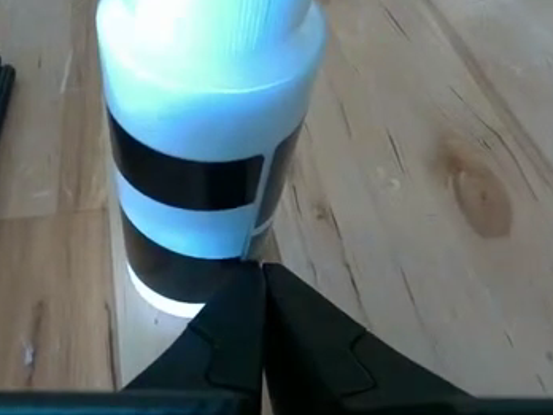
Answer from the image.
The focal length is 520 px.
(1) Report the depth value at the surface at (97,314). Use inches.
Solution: Roughly 4.8 inches.
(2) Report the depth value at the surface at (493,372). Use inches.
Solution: Roughly 5.2 inches.
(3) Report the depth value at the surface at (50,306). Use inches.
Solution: Roughly 4.7 inches.
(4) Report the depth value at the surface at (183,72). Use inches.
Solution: Roughly 2.7 inches.
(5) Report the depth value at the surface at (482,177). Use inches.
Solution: Roughly 6.6 inches.
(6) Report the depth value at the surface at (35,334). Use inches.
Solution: Roughly 4.6 inches.
